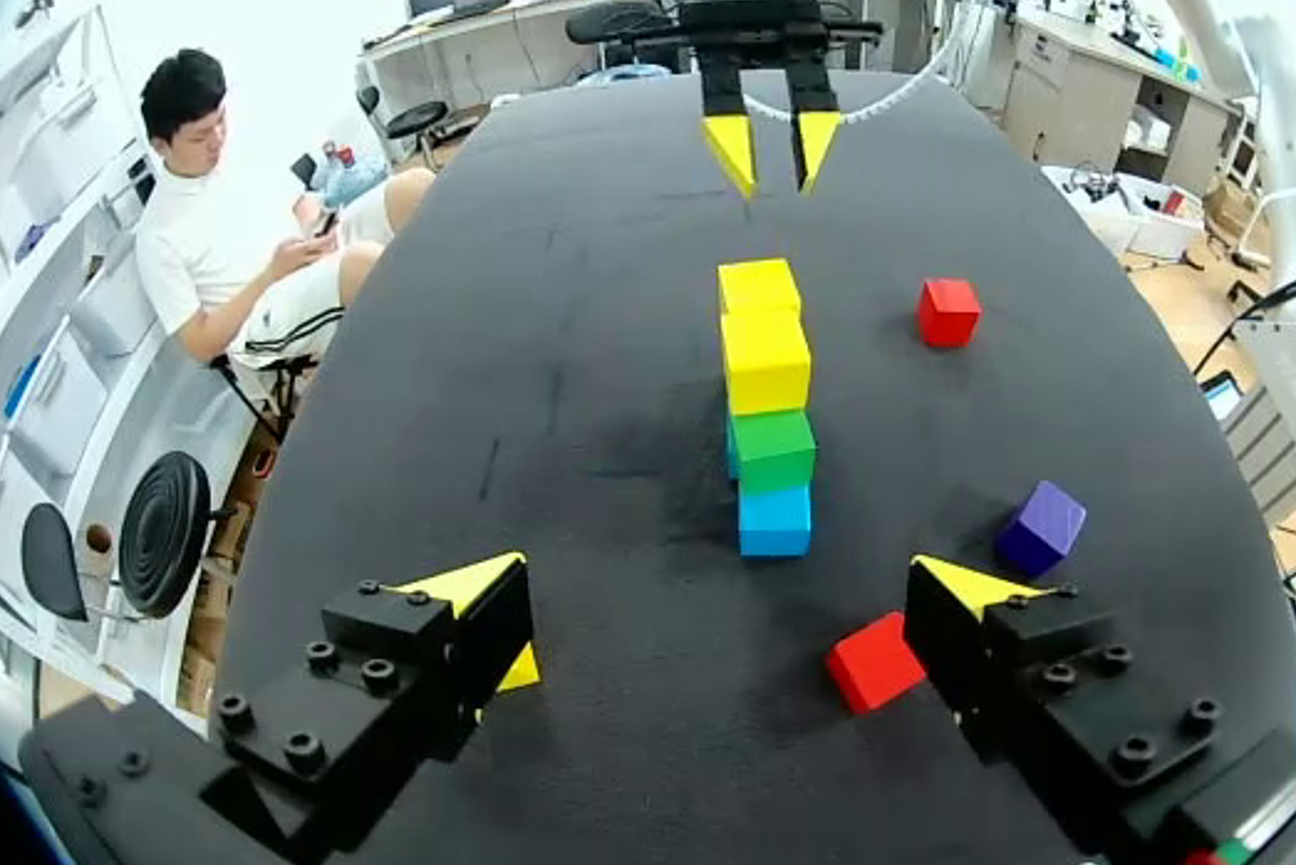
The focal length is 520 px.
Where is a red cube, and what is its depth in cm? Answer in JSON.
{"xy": [875, 665], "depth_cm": 16.8}
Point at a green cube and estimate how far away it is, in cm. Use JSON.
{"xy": [776, 447], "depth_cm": 20.1}
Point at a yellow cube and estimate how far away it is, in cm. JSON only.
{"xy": [766, 350], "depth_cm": 19.4}
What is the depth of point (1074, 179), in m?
1.552
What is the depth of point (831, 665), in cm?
18.7
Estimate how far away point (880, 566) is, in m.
0.223
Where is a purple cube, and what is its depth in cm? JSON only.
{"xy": [1046, 524], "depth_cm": 19.6}
